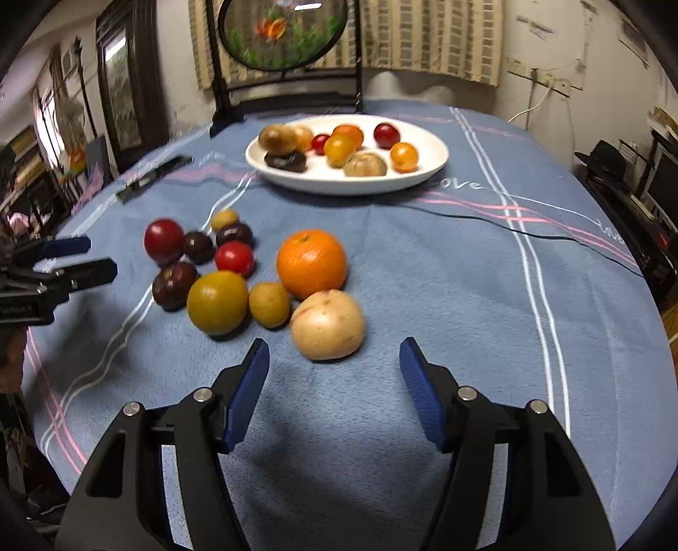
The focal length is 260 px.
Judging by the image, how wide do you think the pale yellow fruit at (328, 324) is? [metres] 0.039
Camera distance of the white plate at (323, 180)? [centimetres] 21.6
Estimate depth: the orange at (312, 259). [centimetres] 15.2
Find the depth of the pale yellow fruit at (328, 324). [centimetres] 12.9
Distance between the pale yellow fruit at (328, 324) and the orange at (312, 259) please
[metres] 0.042
